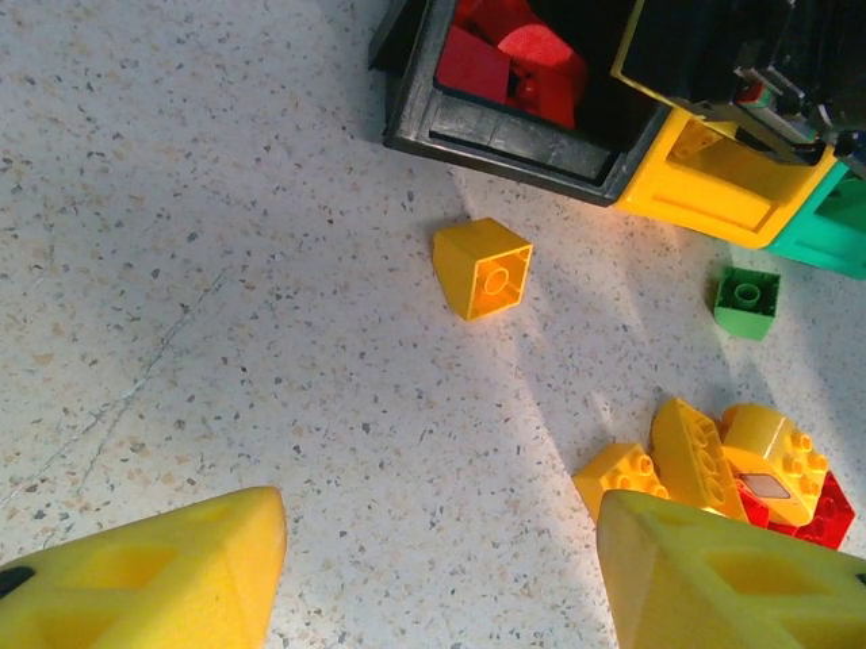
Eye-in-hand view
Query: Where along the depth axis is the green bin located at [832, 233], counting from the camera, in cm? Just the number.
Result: 31.3
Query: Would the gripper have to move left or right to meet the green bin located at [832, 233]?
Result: right
